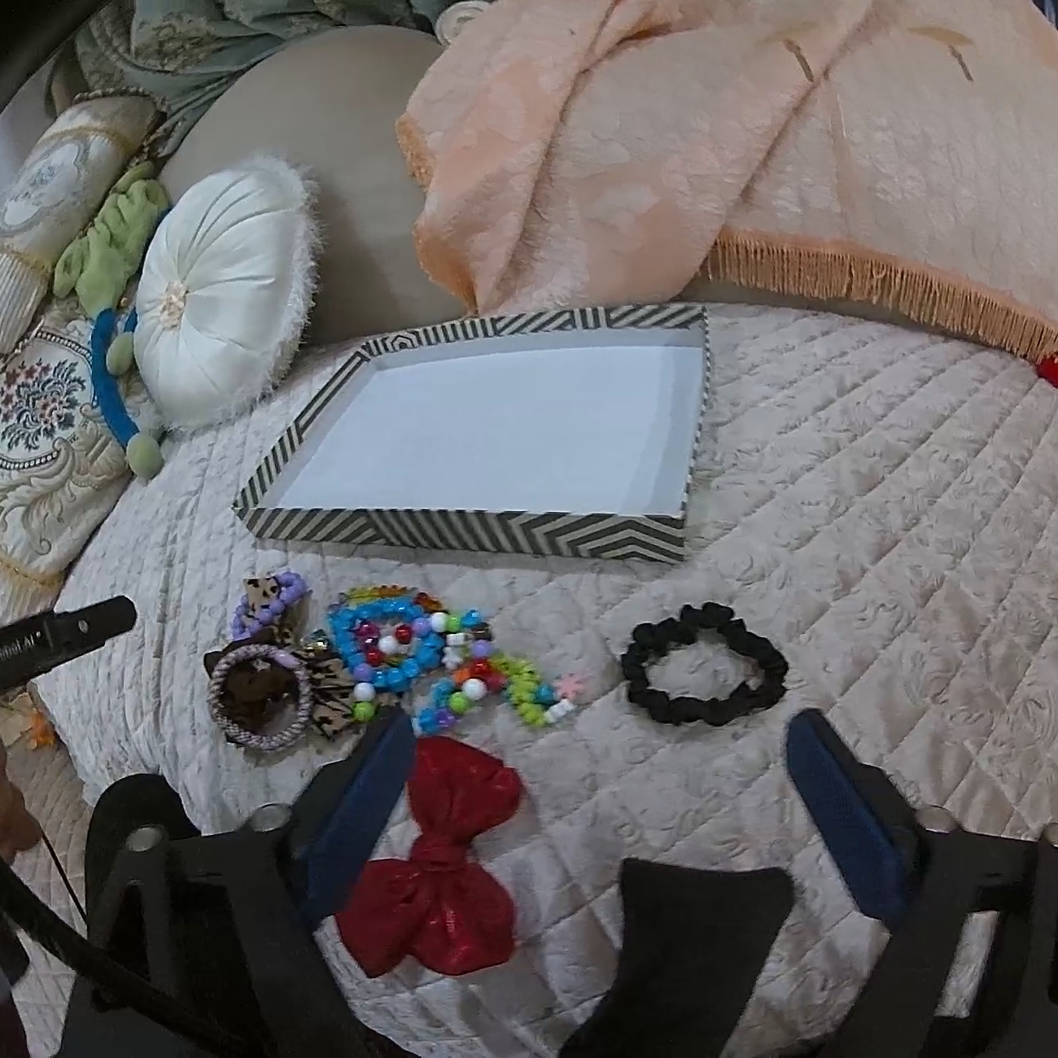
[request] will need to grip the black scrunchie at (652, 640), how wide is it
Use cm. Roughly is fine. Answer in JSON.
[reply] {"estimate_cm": 6}
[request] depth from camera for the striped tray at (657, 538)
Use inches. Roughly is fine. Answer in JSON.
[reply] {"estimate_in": 9}
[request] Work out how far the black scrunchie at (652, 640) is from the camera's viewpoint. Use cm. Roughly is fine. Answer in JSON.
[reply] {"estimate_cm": 21}
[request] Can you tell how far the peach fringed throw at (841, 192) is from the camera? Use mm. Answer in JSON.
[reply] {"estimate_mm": 288}
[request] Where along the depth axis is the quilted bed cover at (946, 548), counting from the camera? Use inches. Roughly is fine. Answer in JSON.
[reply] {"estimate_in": 9}
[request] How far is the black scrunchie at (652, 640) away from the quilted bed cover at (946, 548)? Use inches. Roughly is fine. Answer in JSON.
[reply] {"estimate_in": 7}
